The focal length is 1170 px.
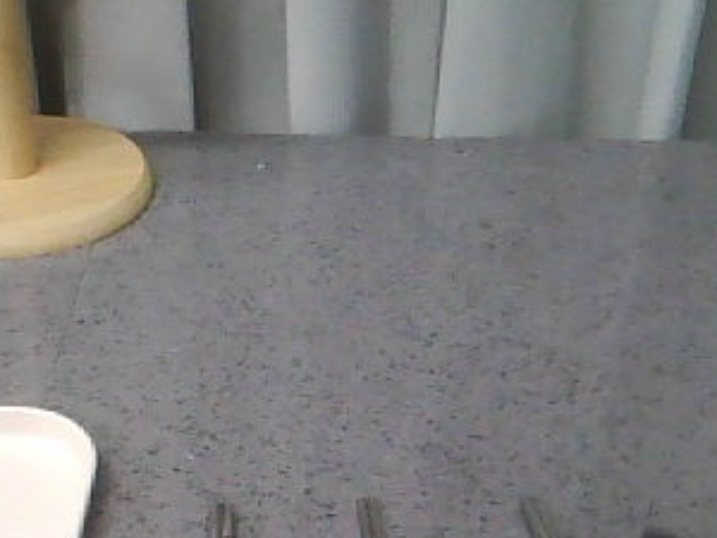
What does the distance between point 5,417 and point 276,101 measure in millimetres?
323

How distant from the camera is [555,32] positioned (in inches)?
27.02

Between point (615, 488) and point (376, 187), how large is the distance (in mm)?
253

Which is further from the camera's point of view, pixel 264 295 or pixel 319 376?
pixel 264 295

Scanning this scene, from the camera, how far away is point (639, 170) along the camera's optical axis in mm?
685

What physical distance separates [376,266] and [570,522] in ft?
0.61

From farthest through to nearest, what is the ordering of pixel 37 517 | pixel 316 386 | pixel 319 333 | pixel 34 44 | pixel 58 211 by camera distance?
pixel 34 44
pixel 58 211
pixel 319 333
pixel 316 386
pixel 37 517

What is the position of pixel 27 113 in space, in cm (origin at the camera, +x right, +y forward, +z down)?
(-17.4, 61.1, -8.2)

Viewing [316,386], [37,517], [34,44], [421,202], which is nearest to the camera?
[37,517]

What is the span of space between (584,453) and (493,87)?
0.29 m

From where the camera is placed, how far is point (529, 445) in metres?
0.47

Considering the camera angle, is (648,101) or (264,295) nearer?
(264,295)

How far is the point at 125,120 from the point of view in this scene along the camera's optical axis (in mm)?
696

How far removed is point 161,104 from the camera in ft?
2.27

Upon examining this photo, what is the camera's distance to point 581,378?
50.8 centimetres

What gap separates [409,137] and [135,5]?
0.579ft

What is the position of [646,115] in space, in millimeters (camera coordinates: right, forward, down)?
(166, 715, -88)

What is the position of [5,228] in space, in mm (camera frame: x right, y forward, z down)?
(-173, 566, -20)

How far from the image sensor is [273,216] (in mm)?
615

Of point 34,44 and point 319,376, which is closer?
point 319,376

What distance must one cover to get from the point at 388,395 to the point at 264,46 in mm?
284

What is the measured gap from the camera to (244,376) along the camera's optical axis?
494 millimetres

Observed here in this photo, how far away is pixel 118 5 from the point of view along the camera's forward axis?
66.0 centimetres
